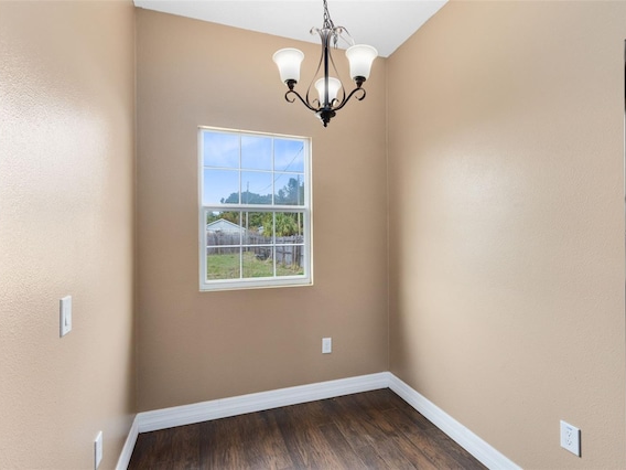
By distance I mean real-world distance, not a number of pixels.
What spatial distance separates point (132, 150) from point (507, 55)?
2.40 meters

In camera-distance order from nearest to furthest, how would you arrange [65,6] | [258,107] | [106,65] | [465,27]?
[65,6] < [106,65] < [465,27] < [258,107]

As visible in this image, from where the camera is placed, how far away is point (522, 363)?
1.78 meters

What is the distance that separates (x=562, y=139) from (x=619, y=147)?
253 mm

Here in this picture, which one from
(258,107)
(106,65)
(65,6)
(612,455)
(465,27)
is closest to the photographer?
(65,6)

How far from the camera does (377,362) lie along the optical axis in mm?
2955

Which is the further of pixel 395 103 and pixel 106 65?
pixel 395 103

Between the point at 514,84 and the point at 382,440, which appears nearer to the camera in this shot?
the point at 514,84

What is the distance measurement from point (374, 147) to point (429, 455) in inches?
91.7

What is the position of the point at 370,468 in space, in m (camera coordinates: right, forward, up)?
(0.34, 1.96, -1.38)

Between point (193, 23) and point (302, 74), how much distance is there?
88 cm

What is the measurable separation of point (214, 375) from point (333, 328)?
101cm

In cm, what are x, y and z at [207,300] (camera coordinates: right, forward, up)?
(-79, 248, -49)

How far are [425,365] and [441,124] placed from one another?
179cm

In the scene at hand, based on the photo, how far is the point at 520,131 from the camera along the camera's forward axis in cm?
179

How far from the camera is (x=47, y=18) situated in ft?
3.31

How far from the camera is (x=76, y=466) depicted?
123cm

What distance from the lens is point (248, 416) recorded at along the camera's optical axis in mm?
2510

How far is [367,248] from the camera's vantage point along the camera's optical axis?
2.92 metres

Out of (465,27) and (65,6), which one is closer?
(65,6)

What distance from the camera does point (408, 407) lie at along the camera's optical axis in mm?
2624

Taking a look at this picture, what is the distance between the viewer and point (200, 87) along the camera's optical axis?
8.10 ft

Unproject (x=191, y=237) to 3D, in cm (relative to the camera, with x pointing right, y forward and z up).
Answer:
(-90, 245, -2)
